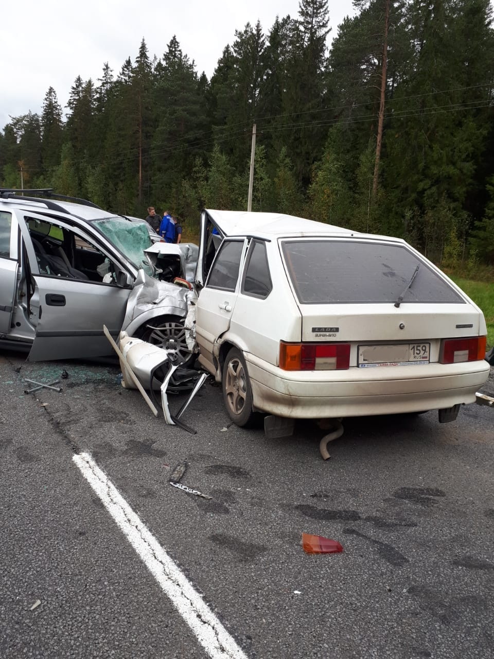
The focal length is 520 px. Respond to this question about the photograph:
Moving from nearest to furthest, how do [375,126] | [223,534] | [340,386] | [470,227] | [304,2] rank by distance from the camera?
[223,534]
[340,386]
[470,227]
[375,126]
[304,2]

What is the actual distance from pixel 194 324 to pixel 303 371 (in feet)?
7.75

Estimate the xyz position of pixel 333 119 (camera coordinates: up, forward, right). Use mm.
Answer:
(16828, 41969, 6900)

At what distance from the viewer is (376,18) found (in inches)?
1228

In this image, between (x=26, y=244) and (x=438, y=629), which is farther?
(x=26, y=244)

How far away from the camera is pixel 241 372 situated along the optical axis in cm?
414

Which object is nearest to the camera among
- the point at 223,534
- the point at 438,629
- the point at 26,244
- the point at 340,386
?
the point at 438,629

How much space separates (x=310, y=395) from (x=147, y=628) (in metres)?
1.75

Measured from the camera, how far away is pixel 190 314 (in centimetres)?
566

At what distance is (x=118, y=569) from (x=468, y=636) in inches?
60.3

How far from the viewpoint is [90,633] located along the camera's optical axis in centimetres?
205

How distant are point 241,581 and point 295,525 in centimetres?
56

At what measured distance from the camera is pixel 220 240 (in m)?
6.44

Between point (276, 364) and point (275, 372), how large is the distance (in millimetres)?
57

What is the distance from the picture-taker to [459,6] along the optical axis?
3459 centimetres

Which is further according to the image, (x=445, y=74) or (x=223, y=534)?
(x=445, y=74)

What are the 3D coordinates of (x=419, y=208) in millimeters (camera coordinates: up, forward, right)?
(7184, 31078, 10235)

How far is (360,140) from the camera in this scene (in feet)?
124

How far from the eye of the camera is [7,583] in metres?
2.33

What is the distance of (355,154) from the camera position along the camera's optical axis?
3850cm

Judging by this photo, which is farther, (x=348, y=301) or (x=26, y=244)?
(x=26, y=244)

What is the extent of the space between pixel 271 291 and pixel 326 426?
1188 millimetres

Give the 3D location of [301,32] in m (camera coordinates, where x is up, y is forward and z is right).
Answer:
(25.12, 44.31, 4.59)
